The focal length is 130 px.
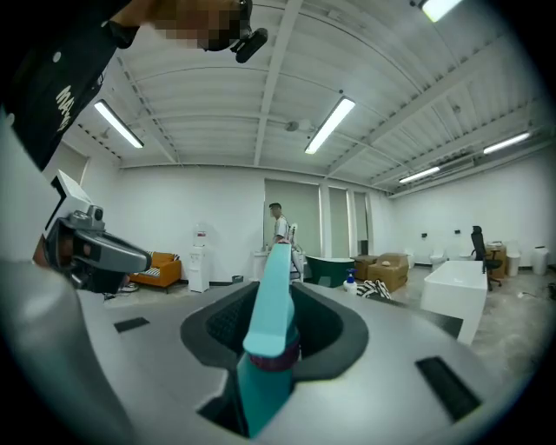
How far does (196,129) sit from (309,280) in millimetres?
3815

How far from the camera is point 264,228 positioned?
284.8 cm

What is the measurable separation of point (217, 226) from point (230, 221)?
30.0 centimetres

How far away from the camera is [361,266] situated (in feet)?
8.470

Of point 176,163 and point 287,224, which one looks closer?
point 287,224

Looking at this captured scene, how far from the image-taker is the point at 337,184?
3.583 m

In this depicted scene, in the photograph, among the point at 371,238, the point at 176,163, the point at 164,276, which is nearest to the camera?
the point at 164,276

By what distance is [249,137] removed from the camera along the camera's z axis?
2.161 metres

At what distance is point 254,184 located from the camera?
2.955 metres

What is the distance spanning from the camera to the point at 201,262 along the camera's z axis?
2.137 metres

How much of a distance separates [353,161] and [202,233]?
3688 millimetres

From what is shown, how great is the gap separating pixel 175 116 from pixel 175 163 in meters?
1.284

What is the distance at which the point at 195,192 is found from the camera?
8.528ft

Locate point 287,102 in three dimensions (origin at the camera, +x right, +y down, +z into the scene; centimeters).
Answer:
(10.4, -161.2, 144.6)

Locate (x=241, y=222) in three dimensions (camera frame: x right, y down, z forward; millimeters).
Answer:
(-812, 64, 2755)

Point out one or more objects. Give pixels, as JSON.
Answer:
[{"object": "spray bottle", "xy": [268, 335]}]

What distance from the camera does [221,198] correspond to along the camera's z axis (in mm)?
2729

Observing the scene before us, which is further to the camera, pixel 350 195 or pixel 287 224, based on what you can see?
pixel 350 195
